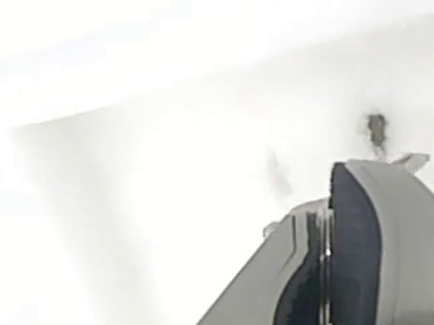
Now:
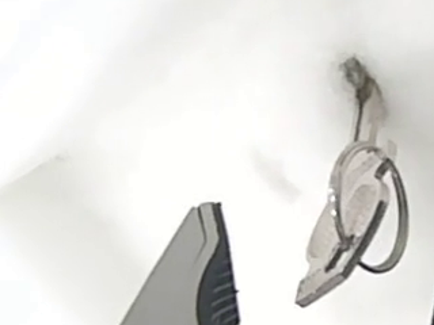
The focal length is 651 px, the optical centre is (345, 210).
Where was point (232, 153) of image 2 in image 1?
[248, 148]
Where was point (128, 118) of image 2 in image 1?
[161, 92]
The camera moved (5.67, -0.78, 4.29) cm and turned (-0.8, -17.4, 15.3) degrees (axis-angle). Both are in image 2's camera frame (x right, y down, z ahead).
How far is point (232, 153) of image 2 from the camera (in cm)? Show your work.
In image 1: (248, 148)
Lens distortion: small
Without the rotation = (248, 148) rotated by (0.8, 17.4, -15.3) degrees = (431, 140)
Parallax in x = 431 − 232 = 199 px
Pixels from centre = 431 − 345 = 86 px
Depth = (focal length × move right − pixels from centre × move ahead) ÷ parallax = (651 × 5.67 − 86 × 4.29) ÷ 199 = (3691.17 − 368.94) ÷ 199 = 3322.23 ÷ 199 = 16.7 cm
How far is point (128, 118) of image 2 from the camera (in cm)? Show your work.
In image 1: (161, 92)
Lens distortion: small
Without the rotation = (161, 92) rotated by (0.8, 17.4, -15.3) degrees = (336, 113)
Parallax in x = 336 − 128 = 208 px
Pixels from centre = 336 − 345 = -9 px
Depth = (focal length × move right − pixels from centre × move ahead) ÷ parallax = (651 × 5.67 − (-9) × 4.29) ÷ 208 = (3691.17 − (-38.61)) ÷ 208 = 3729.78 ÷ 208 = 17.9 cm
